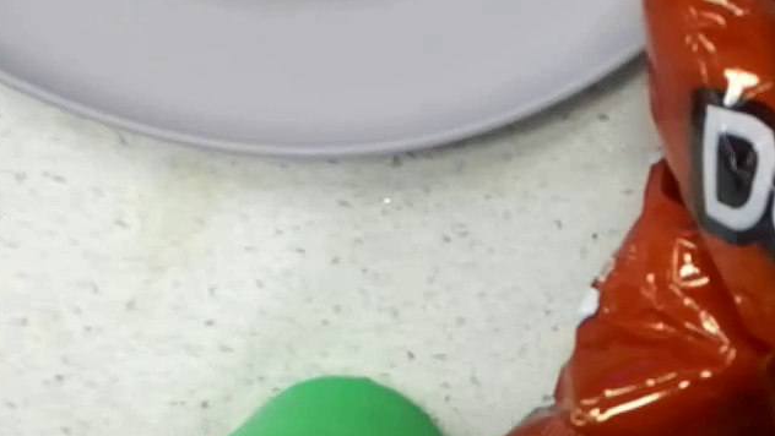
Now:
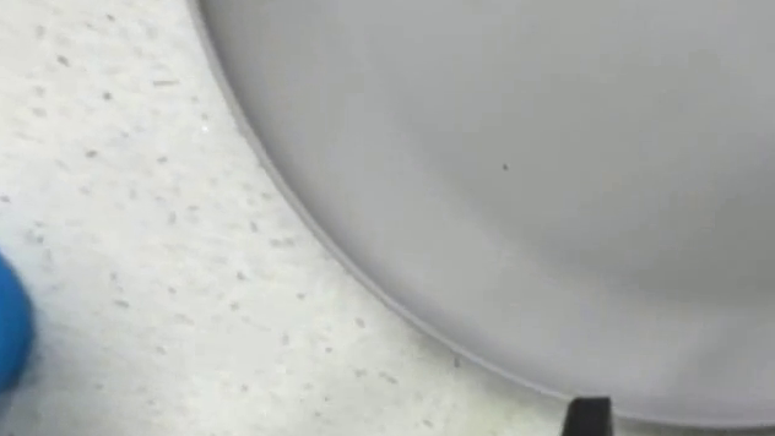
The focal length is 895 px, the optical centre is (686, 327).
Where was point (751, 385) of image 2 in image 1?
[452, 85]
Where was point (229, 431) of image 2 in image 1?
out of view
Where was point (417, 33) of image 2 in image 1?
out of view
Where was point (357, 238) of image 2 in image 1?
out of view
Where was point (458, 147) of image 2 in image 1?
out of view
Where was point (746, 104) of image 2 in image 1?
out of view
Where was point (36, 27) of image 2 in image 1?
out of view
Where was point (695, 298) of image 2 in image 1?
out of view
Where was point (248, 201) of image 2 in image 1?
out of view
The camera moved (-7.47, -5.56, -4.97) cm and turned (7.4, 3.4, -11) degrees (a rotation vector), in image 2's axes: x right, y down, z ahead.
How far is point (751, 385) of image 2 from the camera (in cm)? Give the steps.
Match in image 1: (452, 85)
Lens distortion: small
With the camera's turn undone = (452, 85) rotated by (-7.4, -3.4, 11) degrees = (442, 158)
Shift in x = 442 - 751 = -309 px
Pixels from centre = 442 - 686 = -244 px
Depth = (focal length * move right - pixels from centre * move ahead) / shift = (895 * (-7.47) - (-244) * (-4.97)) / (-309) = (-6685.65 - 1212.68) / (-309) = -7898.33 / (-309) = 25.6 cm
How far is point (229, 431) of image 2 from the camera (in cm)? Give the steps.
Match in image 1: out of view, so can't triangulate
Depth by eye: about 27.6 cm
